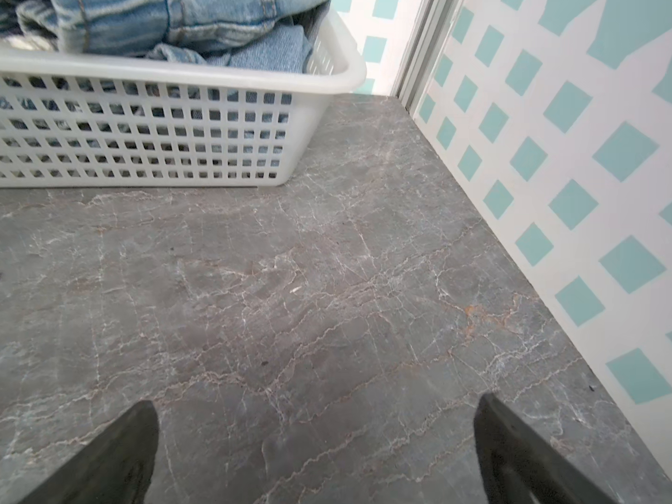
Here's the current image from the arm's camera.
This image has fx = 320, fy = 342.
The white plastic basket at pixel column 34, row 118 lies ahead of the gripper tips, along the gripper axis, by 5.1 in.
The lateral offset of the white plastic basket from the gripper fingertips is 6.3 in to the left.
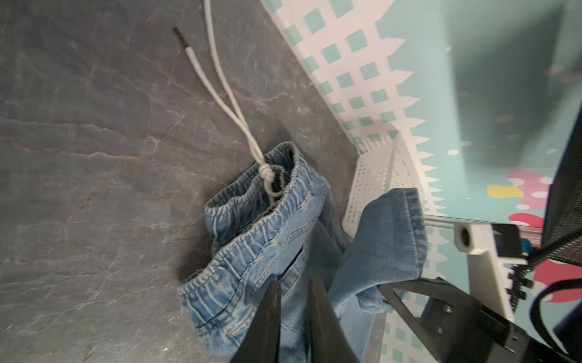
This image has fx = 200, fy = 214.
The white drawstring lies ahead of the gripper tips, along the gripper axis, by 7.5 in.
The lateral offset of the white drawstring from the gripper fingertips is 1.5 in to the left.
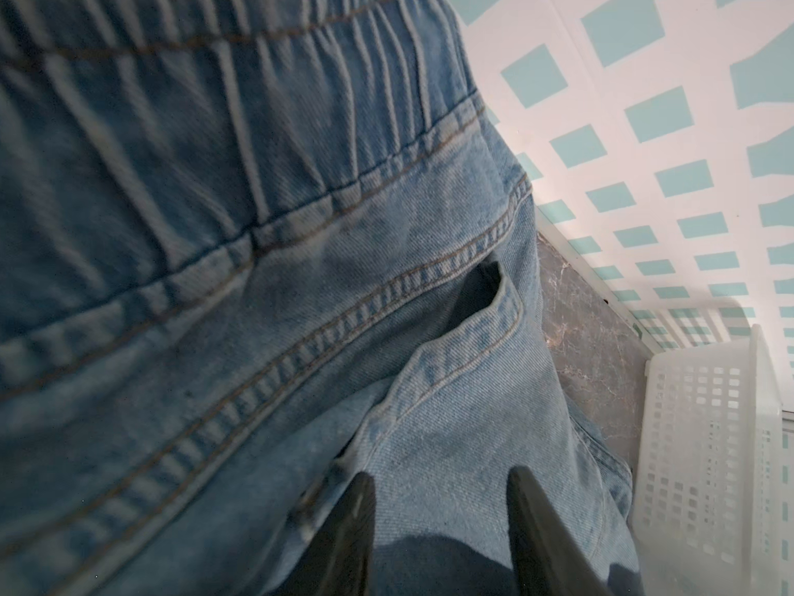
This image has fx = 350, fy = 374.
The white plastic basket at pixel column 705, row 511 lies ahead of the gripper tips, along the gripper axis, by 5.8 in.
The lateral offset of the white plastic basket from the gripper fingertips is 10.2 in to the right.
